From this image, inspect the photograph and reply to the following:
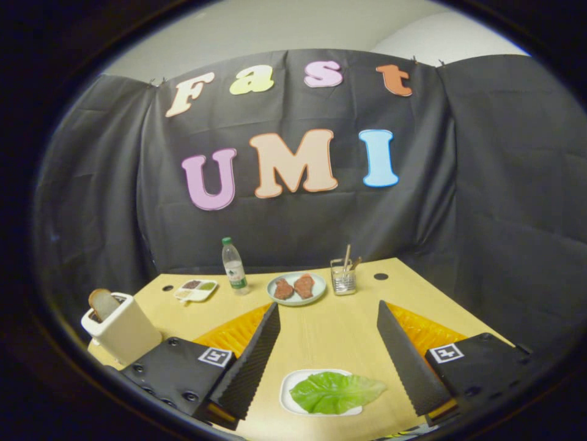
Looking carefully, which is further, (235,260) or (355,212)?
(355,212)

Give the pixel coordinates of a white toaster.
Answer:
(125, 331)

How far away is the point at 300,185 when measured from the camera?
90.7 cm

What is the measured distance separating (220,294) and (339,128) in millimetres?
966

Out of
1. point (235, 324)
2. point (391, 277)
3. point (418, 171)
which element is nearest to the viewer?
point (235, 324)

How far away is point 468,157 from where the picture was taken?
663 millimetres

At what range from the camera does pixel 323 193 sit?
908 millimetres

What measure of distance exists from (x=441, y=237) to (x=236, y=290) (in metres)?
1.029

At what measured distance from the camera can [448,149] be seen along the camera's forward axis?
2.427 feet

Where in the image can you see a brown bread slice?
(101, 301)

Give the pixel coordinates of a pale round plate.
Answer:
(322,286)

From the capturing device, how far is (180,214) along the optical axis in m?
0.950

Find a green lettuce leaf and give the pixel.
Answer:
[335, 392]

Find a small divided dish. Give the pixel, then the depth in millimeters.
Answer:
[197,289], 707 millimeters

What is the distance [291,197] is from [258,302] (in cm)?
53.8

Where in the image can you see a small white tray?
(286, 387)

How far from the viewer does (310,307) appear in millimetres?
583

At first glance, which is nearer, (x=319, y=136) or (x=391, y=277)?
(x=391, y=277)

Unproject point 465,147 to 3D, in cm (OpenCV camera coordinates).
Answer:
(82.6, -44.8, 66.4)

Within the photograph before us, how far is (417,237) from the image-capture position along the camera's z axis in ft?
2.899

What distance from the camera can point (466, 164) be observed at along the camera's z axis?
0.685 meters

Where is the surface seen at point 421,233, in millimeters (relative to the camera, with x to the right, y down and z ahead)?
(644, 69, 866)

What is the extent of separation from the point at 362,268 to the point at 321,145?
0.662 metres
